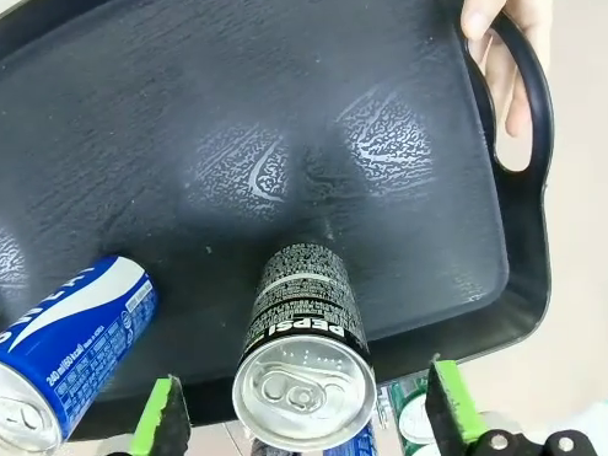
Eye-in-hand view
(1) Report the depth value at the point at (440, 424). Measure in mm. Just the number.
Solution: 112
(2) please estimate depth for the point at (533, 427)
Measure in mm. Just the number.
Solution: 489
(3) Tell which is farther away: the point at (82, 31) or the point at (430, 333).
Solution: point at (430, 333)
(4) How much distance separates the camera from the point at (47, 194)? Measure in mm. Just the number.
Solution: 254
